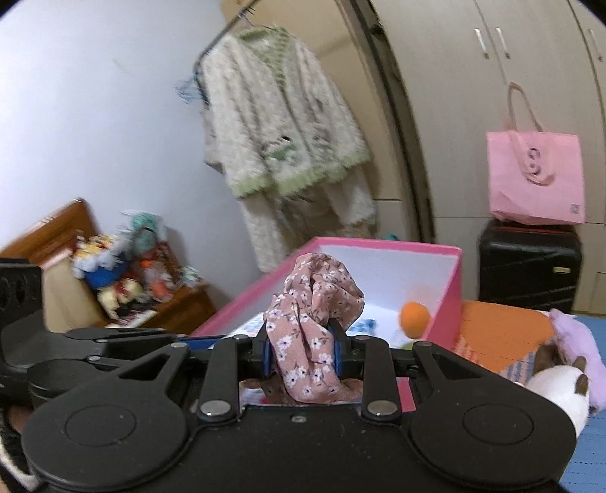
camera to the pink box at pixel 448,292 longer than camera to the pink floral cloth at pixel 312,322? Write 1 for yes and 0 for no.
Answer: 1
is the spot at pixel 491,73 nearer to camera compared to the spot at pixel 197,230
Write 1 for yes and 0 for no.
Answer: 1
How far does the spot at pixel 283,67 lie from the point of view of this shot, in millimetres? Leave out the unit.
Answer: 850
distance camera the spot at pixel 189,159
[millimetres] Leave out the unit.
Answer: 1312
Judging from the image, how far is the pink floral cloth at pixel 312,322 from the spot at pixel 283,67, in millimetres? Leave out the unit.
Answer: 1043
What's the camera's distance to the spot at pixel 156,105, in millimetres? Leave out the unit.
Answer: 1133
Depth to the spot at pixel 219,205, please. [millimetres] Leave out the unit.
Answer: 1468
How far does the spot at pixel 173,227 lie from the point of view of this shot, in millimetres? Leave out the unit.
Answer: 1325
